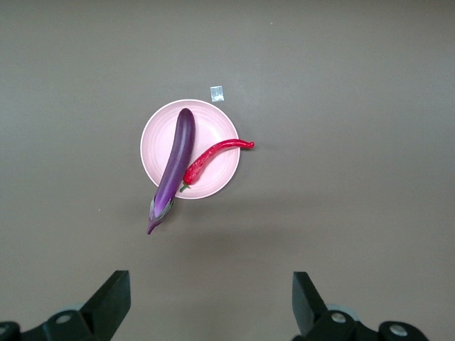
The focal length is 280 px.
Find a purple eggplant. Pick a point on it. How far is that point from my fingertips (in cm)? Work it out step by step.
Where the fingertips would meet: at (212, 277), depth ≈ 16.4 cm
Purple eggplant: at (161, 204), depth ≈ 51.3 cm
Ahead = object depth − fingertip depth = 51.3 − 16.4 = 34.9 cm
Right of the fingertips ≈ -11.6 cm
Down from the fingertips ≈ -0.5 cm
Total distance = √(ahead² + right² + down²) = √(34.9² + (-11.6)² + (-0.5)²) = 36.8 cm
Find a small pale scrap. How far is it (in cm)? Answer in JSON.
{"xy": [215, 90], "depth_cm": 55.1}
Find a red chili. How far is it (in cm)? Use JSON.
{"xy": [193, 173], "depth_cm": 54.2}
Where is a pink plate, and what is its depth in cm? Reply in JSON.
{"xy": [215, 128], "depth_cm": 55.3}
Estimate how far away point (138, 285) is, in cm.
60.3
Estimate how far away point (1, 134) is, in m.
0.565
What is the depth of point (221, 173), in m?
0.558
